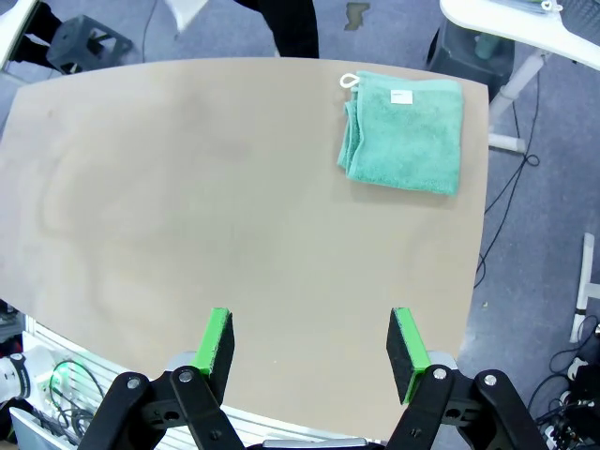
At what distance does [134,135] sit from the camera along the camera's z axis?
0.578 metres

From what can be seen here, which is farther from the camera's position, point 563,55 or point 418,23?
point 418,23

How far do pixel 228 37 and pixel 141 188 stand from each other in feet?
4.455

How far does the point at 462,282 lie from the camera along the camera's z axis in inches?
18.14

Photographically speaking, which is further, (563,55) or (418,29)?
(418,29)

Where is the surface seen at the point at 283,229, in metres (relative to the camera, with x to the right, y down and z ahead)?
(-0.027, -0.004, 0.514)

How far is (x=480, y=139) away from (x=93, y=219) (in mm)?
711

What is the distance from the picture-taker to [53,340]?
760 mm

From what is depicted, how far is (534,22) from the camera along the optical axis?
1.508 ft

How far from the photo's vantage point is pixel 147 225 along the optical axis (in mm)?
559

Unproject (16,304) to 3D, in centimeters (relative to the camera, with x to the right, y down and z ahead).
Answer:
(-72.1, 18.4, 62.8)

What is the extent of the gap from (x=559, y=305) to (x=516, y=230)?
417 millimetres

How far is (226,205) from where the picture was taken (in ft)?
1.750

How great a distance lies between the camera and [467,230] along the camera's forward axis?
465mm

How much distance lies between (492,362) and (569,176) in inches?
36.02

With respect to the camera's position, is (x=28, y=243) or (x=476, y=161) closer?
(x=476, y=161)

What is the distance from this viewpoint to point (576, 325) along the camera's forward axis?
3.724 ft
